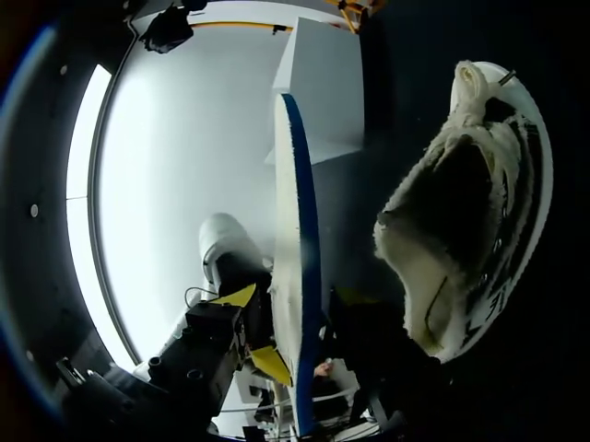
1. I need to know: is pixel 320,188 nearer the camera than pixel 257,205 is?
A. Yes
B. No
A
2. Is it more than 0.4 m from the camera to pixel 333,140?
A. Yes
B. No
B
3. Tell me the distance between the camera and pixel 169,196.
A. 1.38 m
B. 2.59 m
A
4. 0.9 m — is pixel 267,221 closer than that to the camera?
A. No
B. Yes
A
5. Give me the range from the camera to pixel 237,137.
A. 1.42 m
B. 0.79 m
C. 2.57 m
A
